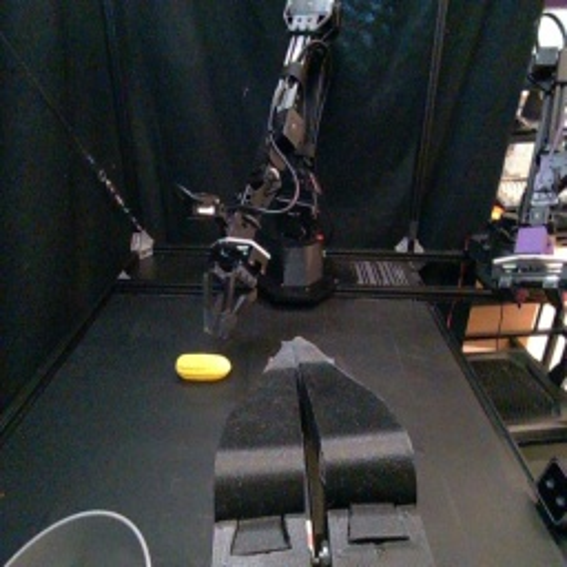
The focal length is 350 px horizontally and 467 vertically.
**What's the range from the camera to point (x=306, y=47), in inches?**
28.8 inches

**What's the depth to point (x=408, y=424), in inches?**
21.9 inches

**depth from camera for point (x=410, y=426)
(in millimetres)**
551 millimetres

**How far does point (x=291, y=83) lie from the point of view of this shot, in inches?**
28.4 inches

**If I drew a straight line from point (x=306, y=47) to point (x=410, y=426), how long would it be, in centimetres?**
59.6 centimetres

